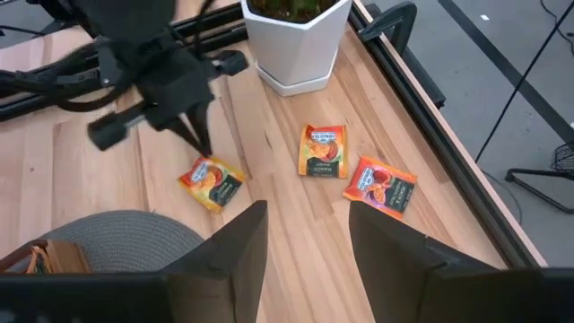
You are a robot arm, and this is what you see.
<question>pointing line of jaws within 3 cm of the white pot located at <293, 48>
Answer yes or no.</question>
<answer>No.</answer>
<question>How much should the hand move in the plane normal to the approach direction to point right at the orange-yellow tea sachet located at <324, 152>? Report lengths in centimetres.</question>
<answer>4.3 cm right, 7.2 cm down.</answer>
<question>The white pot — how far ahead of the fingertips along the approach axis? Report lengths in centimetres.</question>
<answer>About 28.4 cm.</answer>
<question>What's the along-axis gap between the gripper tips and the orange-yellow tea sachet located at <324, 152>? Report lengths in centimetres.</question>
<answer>About 28.3 cm.</answer>
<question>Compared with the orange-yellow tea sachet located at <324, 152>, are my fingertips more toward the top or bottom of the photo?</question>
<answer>Bottom.</answer>
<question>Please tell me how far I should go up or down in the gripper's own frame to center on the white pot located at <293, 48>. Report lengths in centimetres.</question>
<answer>6.3 cm up.</answer>
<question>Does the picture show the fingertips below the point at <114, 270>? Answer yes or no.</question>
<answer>No.</answer>
